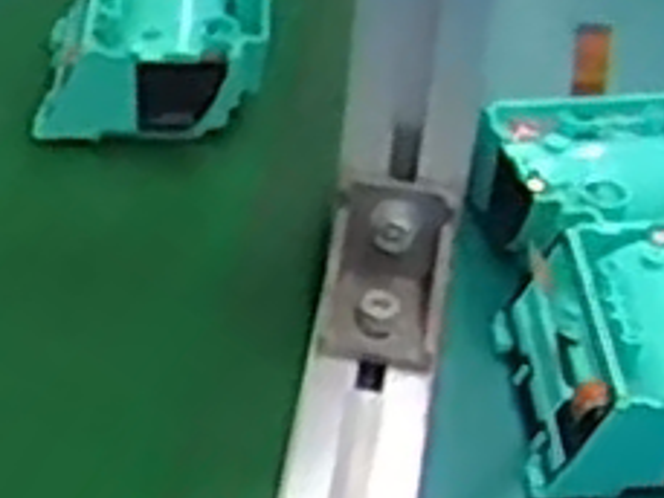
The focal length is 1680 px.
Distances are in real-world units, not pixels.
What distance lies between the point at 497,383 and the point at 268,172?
131 mm

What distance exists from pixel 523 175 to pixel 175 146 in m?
0.13

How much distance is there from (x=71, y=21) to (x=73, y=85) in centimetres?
3.6

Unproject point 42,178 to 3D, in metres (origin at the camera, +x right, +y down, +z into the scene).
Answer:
(-0.100, -0.024, 0.578)

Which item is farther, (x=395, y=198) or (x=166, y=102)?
(x=166, y=102)

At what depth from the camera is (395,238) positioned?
20.38 inches

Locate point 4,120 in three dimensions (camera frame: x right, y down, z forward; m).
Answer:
(-0.118, -0.046, 0.600)

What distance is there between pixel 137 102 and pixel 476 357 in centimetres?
15.3

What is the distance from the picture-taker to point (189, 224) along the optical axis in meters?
0.56

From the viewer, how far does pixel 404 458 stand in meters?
0.48

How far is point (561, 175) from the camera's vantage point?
20.53 inches

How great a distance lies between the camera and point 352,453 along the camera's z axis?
1.587ft

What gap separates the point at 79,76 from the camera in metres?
0.58

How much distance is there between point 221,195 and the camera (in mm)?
576

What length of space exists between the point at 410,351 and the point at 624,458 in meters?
0.08

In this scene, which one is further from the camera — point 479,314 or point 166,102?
point 166,102

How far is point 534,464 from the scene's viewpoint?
47.3 cm

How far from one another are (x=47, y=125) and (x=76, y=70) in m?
0.03

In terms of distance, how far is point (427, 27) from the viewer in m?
0.51

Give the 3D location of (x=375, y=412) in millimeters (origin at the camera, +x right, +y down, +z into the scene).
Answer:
(13, 48, 495)
